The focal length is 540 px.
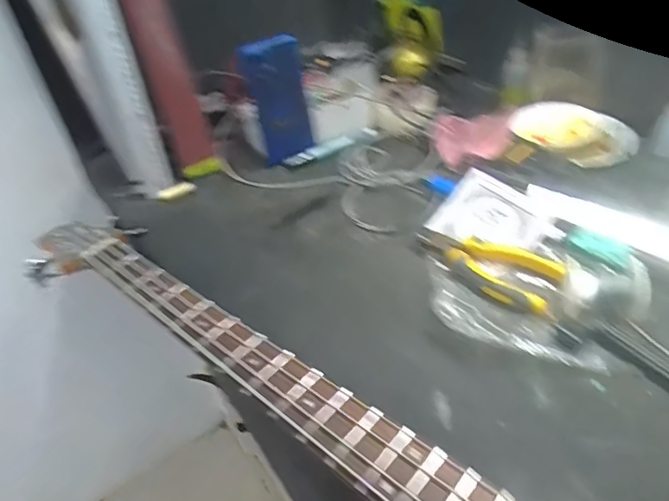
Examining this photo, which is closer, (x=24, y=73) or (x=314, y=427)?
(x=314, y=427)

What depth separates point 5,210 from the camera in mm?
1041

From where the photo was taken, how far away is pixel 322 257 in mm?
611

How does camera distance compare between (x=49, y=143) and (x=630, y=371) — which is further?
(x=49, y=143)

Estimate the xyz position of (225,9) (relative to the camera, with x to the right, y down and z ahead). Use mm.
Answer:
(-160, -351, 787)

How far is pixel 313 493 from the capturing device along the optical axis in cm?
44.4

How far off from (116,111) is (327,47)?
0.398m

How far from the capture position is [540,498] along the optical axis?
362mm

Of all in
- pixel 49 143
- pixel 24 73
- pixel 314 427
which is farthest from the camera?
pixel 49 143

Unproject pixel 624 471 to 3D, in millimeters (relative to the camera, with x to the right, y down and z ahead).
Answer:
(200, 153, 373)

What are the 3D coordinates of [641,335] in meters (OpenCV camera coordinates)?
(0.255, 0.071, 0.447)

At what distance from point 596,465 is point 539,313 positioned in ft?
0.474

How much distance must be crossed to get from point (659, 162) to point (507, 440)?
1.365ft

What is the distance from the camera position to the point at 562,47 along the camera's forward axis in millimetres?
689

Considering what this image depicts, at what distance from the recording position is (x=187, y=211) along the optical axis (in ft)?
2.372

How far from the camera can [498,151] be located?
0.640 metres

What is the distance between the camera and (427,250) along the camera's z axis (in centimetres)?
57.2

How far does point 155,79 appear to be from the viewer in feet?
2.262

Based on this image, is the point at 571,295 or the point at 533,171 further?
the point at 533,171

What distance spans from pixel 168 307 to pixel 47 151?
764 millimetres

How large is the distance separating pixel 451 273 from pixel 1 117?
77.9 cm

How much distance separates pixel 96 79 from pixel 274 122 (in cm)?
23.4

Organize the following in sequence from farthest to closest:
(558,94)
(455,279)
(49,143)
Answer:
(49,143), (558,94), (455,279)
